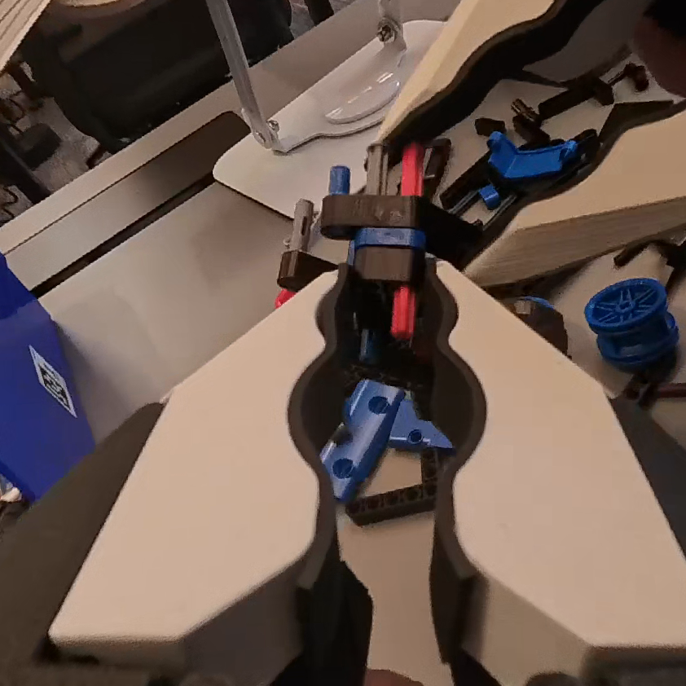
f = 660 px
How much distance separates the camera from the surface at (153,490)? Answer: around 82 mm
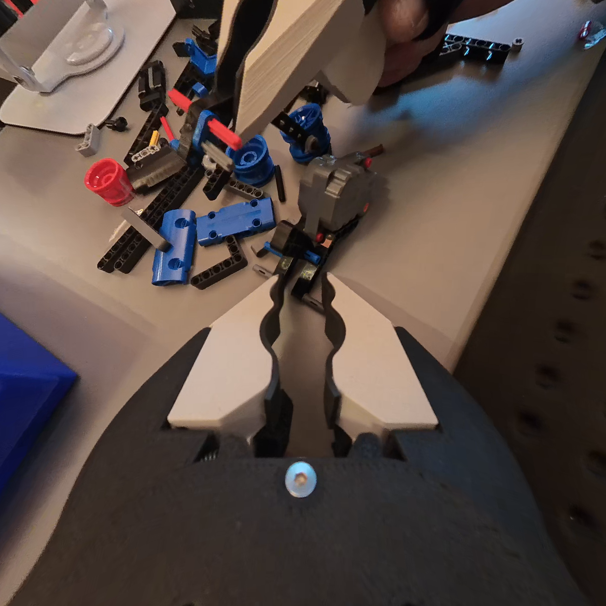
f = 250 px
How much distance separates the camera from the surface at (209,262)? Answer: around 180 mm
